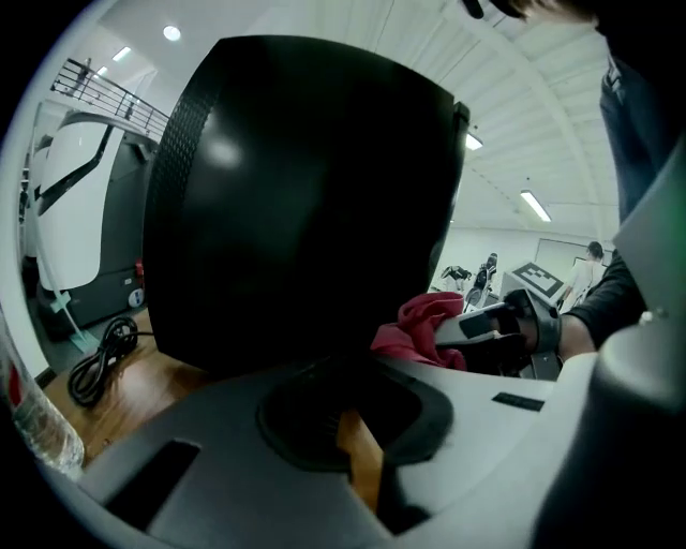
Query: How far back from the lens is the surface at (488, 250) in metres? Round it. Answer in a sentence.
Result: The range from the camera to the surface at (488, 250) is 4.2 m.
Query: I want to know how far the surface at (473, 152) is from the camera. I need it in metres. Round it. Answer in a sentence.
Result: The z-distance from the camera to the surface at (473, 152) is 1.9 m.
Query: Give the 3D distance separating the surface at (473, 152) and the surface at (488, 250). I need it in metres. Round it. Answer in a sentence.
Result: From the surface at (473, 152) to the surface at (488, 250) it is 3.6 m.
